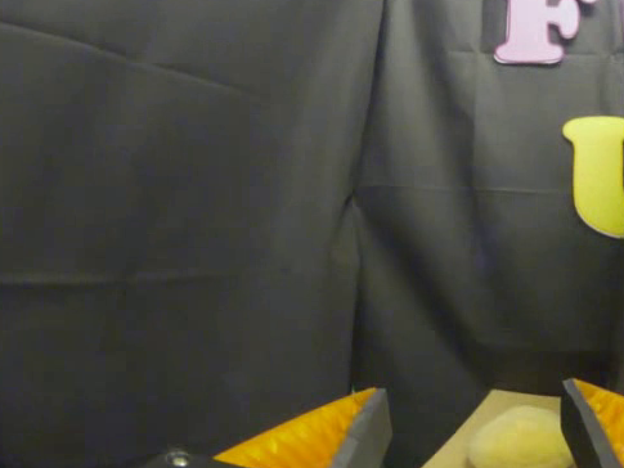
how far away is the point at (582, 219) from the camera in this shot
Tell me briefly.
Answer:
The point at (582, 219) sits about 76.7cm away.
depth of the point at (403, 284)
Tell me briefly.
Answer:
About 102.5cm from the camera.
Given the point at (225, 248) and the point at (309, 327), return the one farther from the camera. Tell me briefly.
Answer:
The farther one is the point at (309, 327).
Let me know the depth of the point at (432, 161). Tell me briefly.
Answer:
Approximately 96.4cm.
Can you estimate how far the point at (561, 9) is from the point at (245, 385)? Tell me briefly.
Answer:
I'd say 132.0cm.
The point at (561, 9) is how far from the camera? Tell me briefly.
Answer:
Estimated at 79.4cm.
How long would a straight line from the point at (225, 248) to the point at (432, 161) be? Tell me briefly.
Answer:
Roughly 54.8cm in a straight line.
